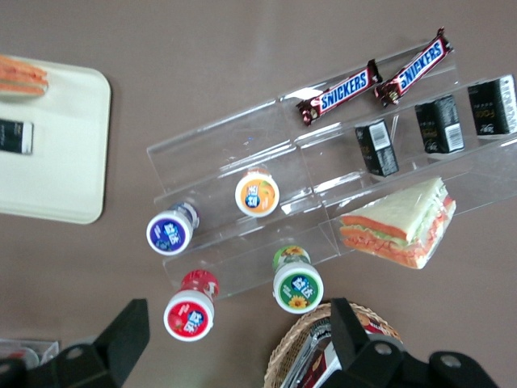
is the sandwich at (401,226) over 30 cm wide
Reply YES or NO.
NO.
